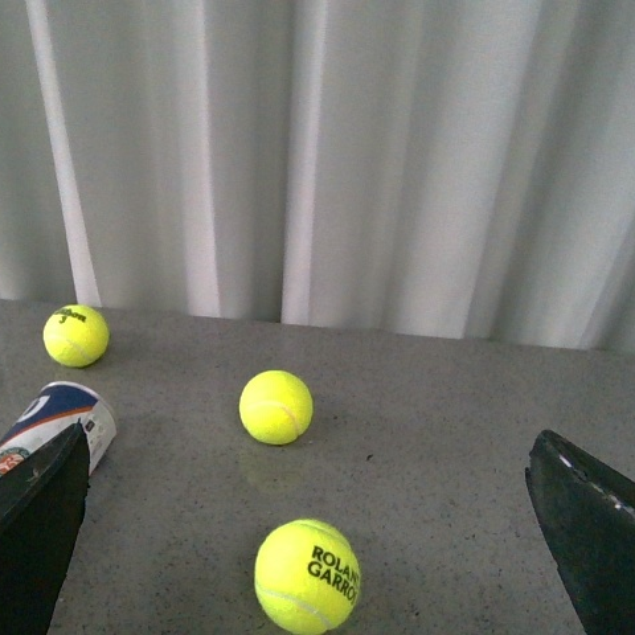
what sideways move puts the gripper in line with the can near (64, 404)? Left: 16.4 centimetres
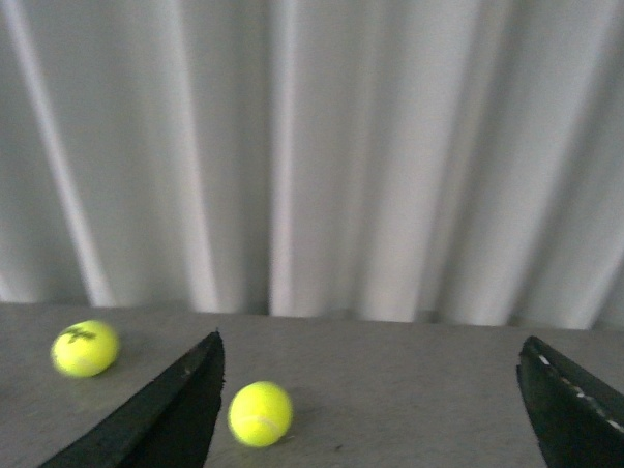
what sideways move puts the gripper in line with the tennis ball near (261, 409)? Left: 8.5 centimetres
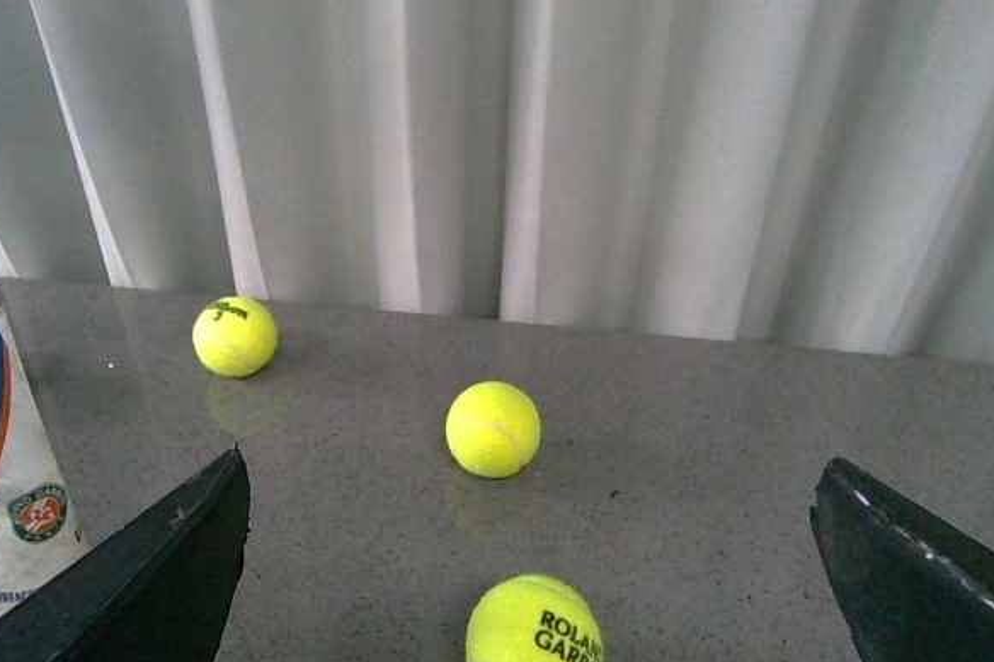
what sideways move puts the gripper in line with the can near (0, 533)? Left: 19.2 centimetres
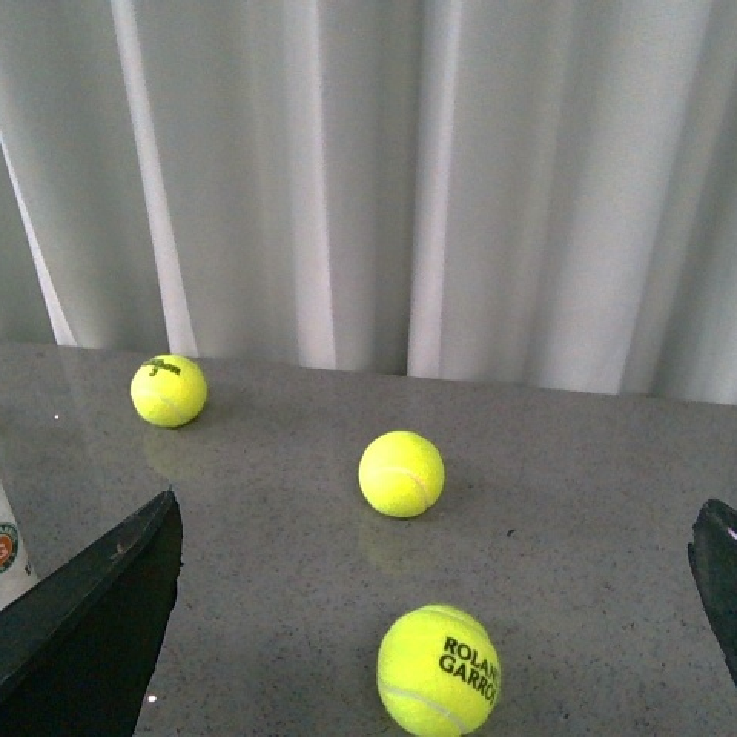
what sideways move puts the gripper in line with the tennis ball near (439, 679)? Right: 2.3 centimetres
